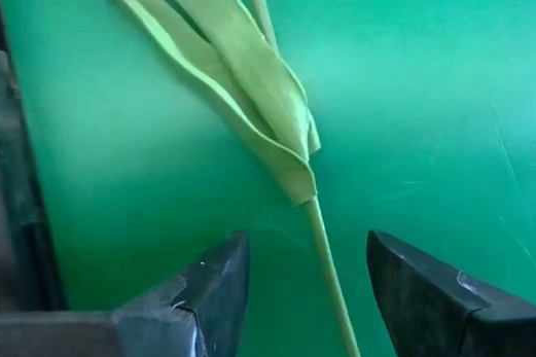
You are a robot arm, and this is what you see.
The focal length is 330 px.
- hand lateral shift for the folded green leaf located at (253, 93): 1.8 centimeters to the left
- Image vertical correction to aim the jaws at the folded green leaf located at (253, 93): up
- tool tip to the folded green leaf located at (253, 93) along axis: 1.4 centimeters
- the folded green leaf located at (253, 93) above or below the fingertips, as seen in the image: above
